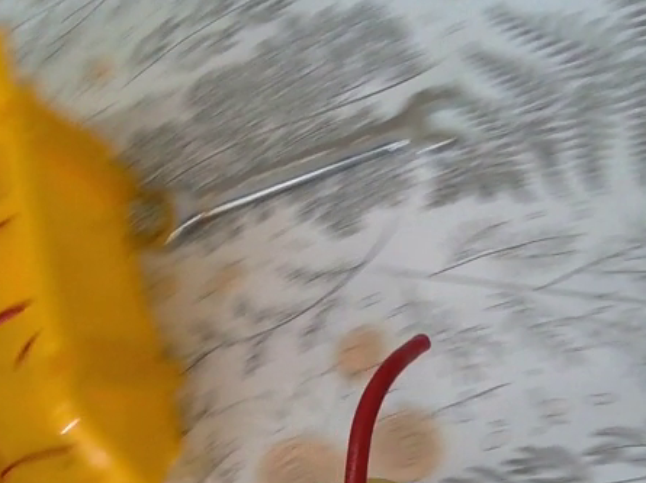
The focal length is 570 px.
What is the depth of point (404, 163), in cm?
23.1
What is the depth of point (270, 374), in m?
0.230
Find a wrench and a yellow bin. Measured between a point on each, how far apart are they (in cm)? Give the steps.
Wrench: pixel (166, 216), depth ≈ 25.1 cm
Yellow bin: pixel (26, 434), depth ≈ 24.7 cm
Difference across the image ≈ 11.3 cm
Depth difference = 25.1 - 24.7 = 0.4 cm
Distance = √(difference across the image² + depth difference²) = √(11.3² + 0.4²) = 11.3 cm
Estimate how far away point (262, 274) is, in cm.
23.8
